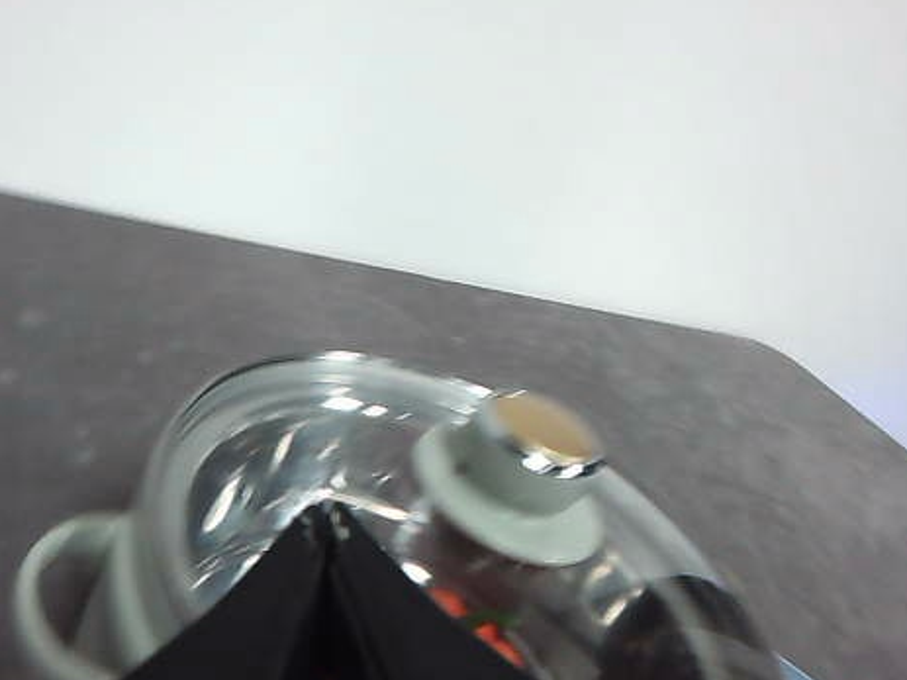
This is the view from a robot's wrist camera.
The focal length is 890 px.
Question: What is the lateral distance, with direction, from the gripper tips to the lid? Answer in a sentence.
Answer: The left-right offset of the lid with respect to the end effector is 5.5 cm to the right.

Question: How far forward is the lid, measured from the fingertips along where the gripper points? Answer in a sentence.
Answer: Along the gripper's pointing direction, the lid lies ahead of the fingertips by 14.5 cm.

